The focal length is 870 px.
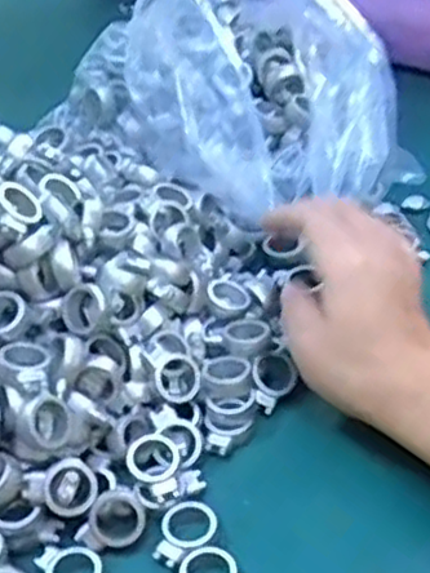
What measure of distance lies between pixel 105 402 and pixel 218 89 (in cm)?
23.5

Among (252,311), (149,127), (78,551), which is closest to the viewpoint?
(78,551)

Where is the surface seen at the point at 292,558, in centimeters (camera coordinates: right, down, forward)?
(3.5, 12.3, 38.6)

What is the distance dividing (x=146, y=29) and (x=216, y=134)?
0.328 feet

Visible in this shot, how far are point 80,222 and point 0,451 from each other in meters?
0.13

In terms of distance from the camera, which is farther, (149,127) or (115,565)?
(149,127)

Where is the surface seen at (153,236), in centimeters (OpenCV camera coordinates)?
(-3.5, -2.7, 48.8)

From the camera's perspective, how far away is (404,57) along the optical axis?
27.69 inches

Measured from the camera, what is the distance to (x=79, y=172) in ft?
1.73

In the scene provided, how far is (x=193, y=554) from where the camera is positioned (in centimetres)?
38.1

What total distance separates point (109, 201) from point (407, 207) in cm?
21.0

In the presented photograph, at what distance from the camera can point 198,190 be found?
0.54 metres

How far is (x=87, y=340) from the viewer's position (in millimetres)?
435

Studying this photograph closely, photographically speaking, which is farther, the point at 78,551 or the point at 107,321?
the point at 107,321

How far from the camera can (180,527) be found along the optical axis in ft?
1.32

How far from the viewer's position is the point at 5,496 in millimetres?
388

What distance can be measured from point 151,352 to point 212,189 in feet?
0.43

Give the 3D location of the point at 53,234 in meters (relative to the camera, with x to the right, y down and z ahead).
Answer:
(-0.083, -0.027, 0.445)

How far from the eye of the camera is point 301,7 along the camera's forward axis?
0.58 metres

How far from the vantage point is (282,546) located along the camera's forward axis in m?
0.39

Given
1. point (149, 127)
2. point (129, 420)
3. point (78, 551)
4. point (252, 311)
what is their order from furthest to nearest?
point (149, 127) > point (252, 311) > point (129, 420) > point (78, 551)

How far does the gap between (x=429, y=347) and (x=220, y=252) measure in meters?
0.17

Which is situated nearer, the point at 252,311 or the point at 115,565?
the point at 115,565
